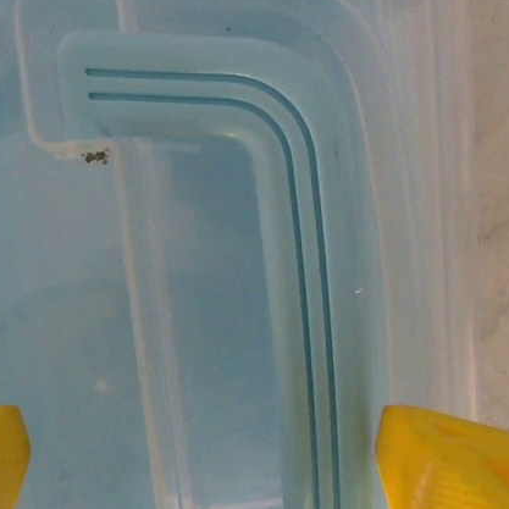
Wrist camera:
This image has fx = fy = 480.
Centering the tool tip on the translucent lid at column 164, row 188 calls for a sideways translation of 1.4 cm to the left.
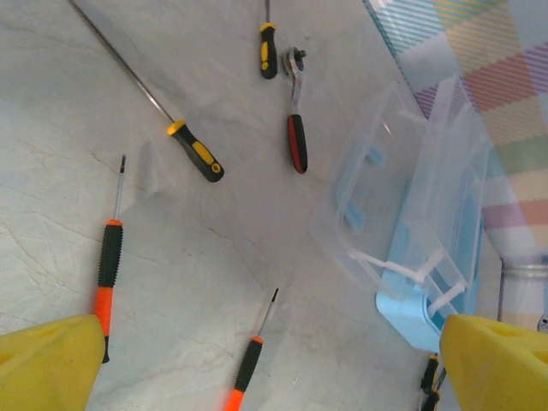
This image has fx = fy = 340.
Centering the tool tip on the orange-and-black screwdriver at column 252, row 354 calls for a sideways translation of 1.6 cm to the left.
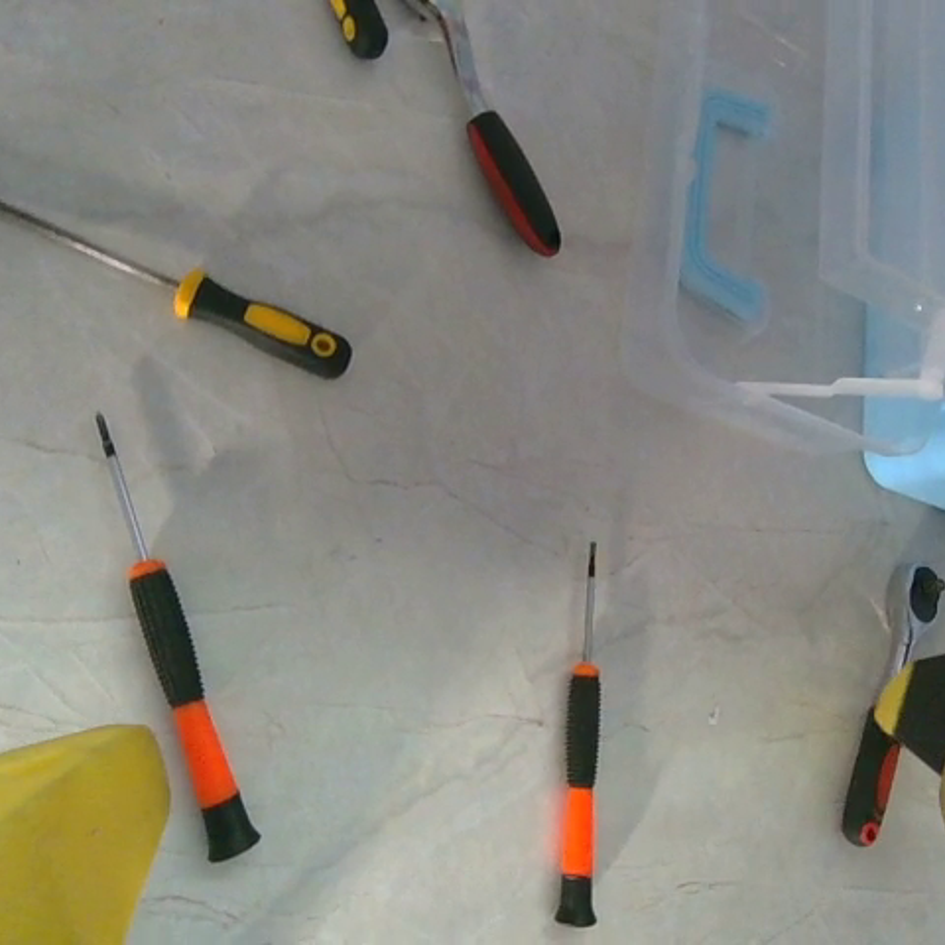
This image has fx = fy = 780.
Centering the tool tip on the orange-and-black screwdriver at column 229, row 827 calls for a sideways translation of 9.9 cm to the left.
